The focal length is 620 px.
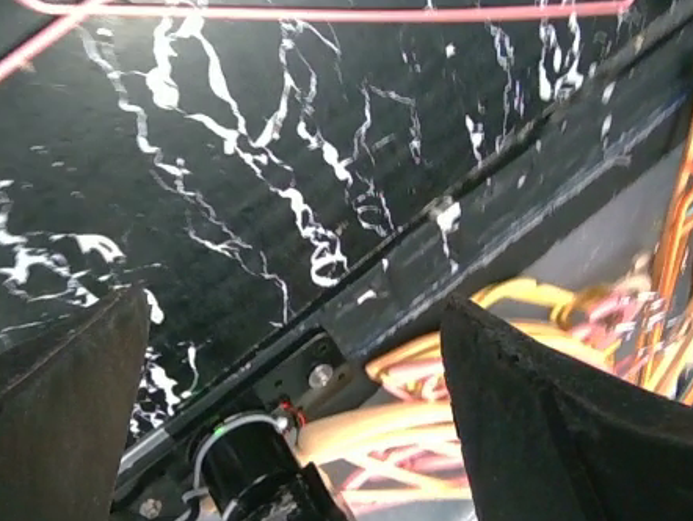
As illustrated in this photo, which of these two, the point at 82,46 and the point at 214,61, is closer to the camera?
the point at 82,46

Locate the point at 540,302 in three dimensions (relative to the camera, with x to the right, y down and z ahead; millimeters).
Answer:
(173, 37, 572)

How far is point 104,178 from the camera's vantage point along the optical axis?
0.293 metres

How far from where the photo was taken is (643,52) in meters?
0.479

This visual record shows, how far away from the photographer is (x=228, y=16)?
0.285 m

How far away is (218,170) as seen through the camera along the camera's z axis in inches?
12.85

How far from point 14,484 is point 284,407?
39.2 centimetres

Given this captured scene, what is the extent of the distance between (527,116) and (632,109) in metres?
0.124

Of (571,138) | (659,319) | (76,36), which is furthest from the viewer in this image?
(659,319)

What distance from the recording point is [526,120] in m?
0.444

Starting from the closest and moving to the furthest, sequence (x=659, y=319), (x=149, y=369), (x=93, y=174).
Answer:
(x=93, y=174) < (x=149, y=369) < (x=659, y=319)

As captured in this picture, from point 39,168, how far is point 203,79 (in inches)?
3.48

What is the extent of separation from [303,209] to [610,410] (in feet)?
0.993

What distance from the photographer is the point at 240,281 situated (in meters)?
0.376

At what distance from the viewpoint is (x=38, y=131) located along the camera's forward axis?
0.264 m

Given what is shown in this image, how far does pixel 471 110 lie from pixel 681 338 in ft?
1.420

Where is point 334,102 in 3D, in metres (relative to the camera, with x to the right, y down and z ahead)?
(-0.007, -0.089, 0.346)

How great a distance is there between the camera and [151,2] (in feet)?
0.860

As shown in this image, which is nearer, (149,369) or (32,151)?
(32,151)

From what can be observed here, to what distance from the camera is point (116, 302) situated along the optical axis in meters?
0.130

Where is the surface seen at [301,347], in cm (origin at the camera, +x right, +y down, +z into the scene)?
(-3.3, 6.2, 44.4)

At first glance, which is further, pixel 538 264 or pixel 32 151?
pixel 538 264

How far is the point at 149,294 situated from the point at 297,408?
0.568 ft
